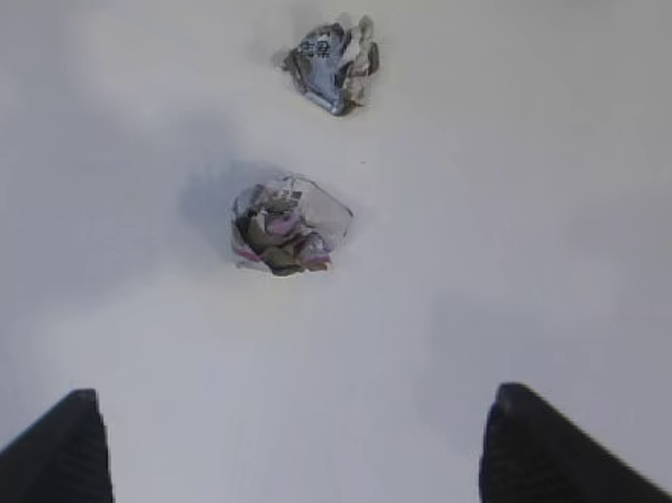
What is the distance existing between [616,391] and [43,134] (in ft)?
0.89

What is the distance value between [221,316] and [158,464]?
0.198 ft

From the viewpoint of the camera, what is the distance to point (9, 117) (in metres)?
0.28

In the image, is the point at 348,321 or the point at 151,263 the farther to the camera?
the point at 348,321

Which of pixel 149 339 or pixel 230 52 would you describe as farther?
pixel 230 52

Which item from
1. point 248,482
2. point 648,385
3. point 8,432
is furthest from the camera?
point 648,385

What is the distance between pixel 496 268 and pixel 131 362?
163mm

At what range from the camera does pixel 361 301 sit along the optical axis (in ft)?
1.03

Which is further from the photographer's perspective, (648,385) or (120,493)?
(648,385)

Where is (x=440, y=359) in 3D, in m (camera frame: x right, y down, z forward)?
(0.044, 0.046, 0.322)

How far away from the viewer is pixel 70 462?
9.7cm

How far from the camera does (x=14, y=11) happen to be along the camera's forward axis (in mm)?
284

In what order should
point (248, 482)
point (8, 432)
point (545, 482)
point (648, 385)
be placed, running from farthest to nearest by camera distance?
point (648, 385), point (248, 482), point (8, 432), point (545, 482)

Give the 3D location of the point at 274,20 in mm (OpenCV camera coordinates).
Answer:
(-26, -98, 317)

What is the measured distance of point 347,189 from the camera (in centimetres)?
31.9

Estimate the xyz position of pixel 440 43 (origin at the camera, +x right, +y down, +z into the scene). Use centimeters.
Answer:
(4.7, -9.4, 34.1)

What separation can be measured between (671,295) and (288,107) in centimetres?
20.1

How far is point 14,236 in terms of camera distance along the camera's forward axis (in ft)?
0.90

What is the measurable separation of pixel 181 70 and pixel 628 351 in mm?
236

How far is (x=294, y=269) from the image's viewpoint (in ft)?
0.91

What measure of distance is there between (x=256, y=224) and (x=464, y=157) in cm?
11.1

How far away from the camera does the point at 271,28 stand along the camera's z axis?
1.037 feet

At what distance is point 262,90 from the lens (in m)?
0.31
